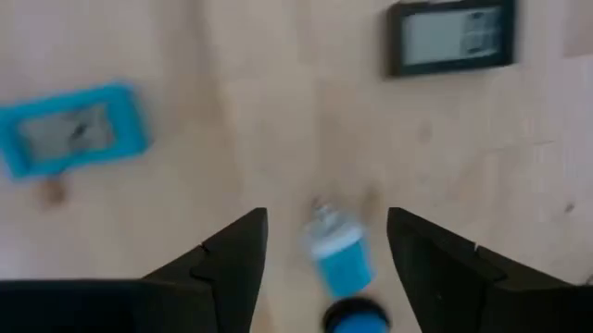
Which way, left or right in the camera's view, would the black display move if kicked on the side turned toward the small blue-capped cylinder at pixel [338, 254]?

Right.

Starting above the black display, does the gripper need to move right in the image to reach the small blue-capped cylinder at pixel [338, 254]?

No.

